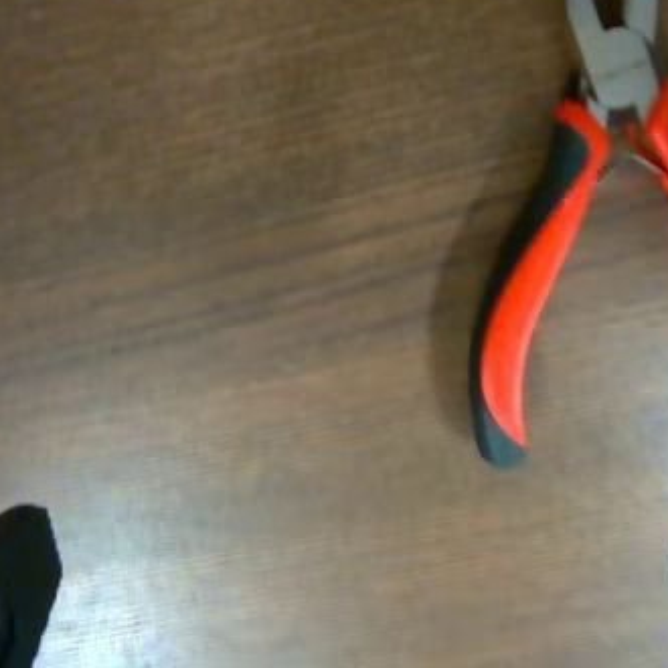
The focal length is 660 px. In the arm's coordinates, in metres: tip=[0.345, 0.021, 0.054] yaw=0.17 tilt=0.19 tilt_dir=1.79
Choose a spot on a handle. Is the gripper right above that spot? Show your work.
Handle: at (539, 241)
Where the gripper would land: (372, 372)
Gap right in the picture ≈ 0.036 m
Gap up in the picture ≈ 0.033 m
Picture right, in the arm's axes = (cos(yaw), sin(yaw)) = (cos(0.17), sin(0.17)) = (0.986, 0.169)
Picture up, in the arm's axes = (-sin(yaw), cos(yaw)) = (-0.169, 0.986)
Move = gap right × picture right + gap up × picture up = 0.036 × (0.986, 0.169) + 0.033 × (-0.169, 0.986) = (0.030, 0.039) m
Target = tip + move = (0.345, 0.021) + (0.030, 0.039) = (0.375, 0.060) m
Length of the move = √(0.030² + 0.039²) = 0.049 m
Lined up (within 0.02 m)? 0.049 ≥ 0.02, so no
